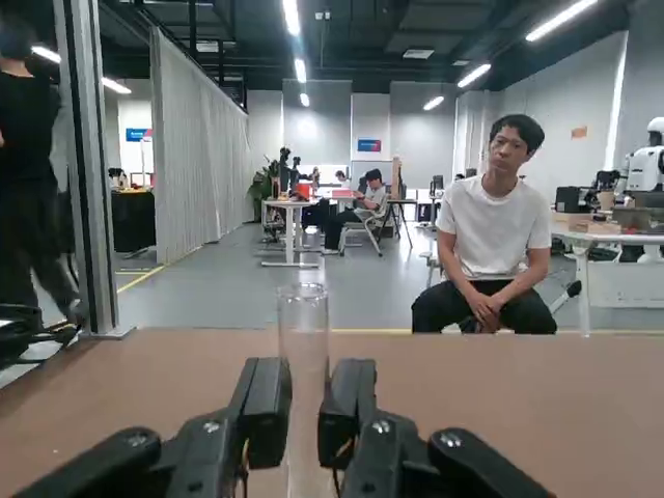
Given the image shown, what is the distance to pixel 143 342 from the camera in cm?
58.7

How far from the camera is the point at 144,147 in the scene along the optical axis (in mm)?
6479

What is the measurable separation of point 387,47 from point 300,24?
1.482 metres

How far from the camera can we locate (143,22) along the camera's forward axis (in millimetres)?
4374

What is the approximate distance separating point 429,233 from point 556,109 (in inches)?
102.10

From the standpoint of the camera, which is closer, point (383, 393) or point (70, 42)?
point (383, 393)

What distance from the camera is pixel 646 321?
293.9 centimetres

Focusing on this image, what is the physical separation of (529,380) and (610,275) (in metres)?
2.117

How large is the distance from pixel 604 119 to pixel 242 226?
19.385 feet

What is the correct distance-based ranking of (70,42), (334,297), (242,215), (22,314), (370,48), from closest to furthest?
1. (70,42)
2. (22,314)
3. (334,297)
4. (370,48)
5. (242,215)

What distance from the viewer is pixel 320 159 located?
683.1 centimetres

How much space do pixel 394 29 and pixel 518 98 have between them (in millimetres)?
2311

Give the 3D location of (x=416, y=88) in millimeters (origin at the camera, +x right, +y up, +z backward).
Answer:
(1324, 2681, -6508)

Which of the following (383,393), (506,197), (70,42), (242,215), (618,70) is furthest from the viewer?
(242,215)

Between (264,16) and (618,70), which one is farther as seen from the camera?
(264,16)

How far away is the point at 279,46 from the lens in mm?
6578

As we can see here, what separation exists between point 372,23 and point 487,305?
5209mm

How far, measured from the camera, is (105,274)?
2.001ft

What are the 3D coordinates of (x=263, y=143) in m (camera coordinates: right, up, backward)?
(-1.242, 1.889, -6.904)

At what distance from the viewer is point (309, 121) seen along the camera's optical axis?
6755 mm

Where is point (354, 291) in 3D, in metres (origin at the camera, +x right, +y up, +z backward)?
(0.173, -0.342, -3.650)

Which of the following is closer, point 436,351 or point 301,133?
point 436,351

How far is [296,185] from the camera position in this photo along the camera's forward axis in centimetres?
495.3
